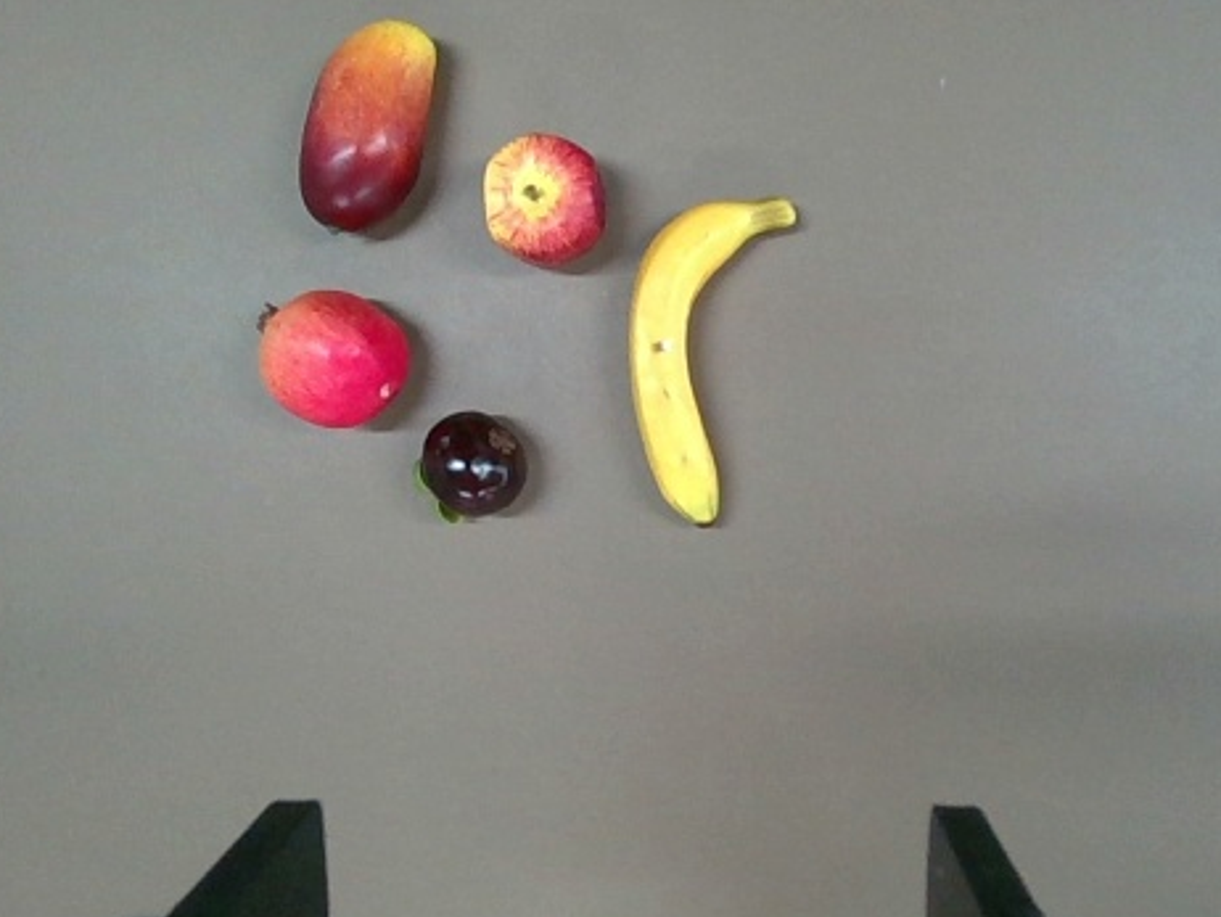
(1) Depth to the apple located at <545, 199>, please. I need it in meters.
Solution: about 0.547 meters
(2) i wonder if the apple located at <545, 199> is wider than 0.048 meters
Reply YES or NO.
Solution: YES
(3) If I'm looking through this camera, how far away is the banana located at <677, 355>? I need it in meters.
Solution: about 0.579 meters
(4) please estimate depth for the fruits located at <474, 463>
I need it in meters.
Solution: about 0.574 meters
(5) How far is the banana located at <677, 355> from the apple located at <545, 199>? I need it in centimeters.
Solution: about 11.1 centimeters
